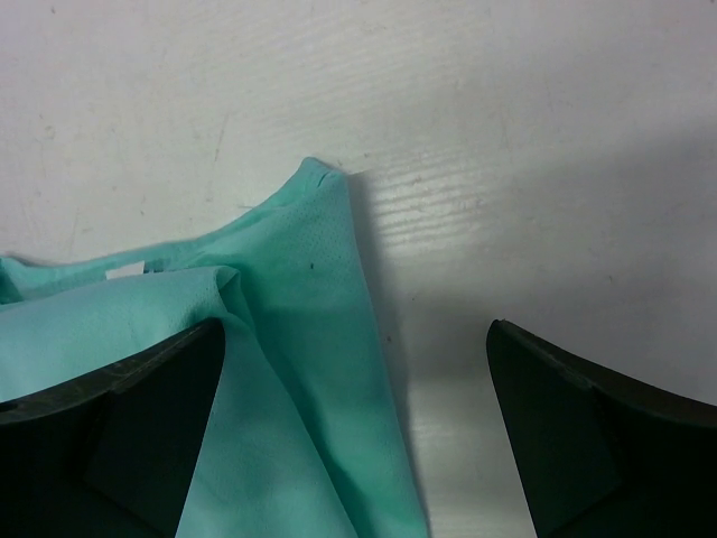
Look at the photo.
deeper of point (644, 34) and point (399, 40): point (399, 40)
point (341, 443) z-depth (centimeters): 15.9
camera-to-point (406, 112) distance (centimeters): 14.8
more distant: point (368, 216) or point (24, 448): point (368, 216)
distance from camera to point (514, 196) (centimeters): 14.1
straight-line distance point (514, 196) to point (644, 34) (centimeters): 5.7
dist point (406, 112) to point (24, 448) (centimeters): 13.3
point (341, 443) distance from point (399, 40) (centimeters): 14.1
